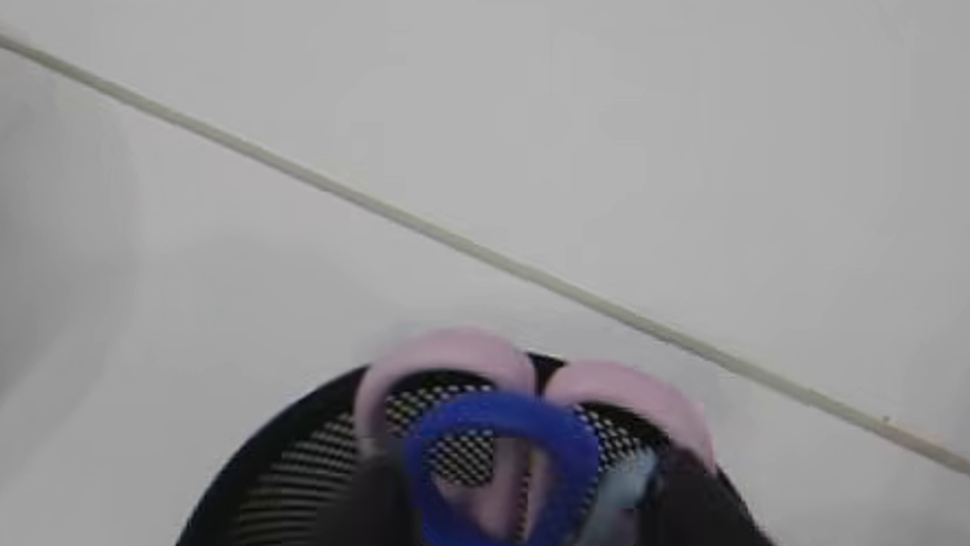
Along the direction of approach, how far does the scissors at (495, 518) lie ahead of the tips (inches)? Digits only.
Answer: 0.8
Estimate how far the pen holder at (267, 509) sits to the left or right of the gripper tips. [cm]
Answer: 3.6 left
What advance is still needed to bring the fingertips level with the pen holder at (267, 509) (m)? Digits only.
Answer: 0.026
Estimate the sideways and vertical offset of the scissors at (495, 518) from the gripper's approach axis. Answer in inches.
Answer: 0.1 left / 0.9 down
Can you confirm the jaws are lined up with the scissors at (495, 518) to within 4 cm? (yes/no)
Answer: yes
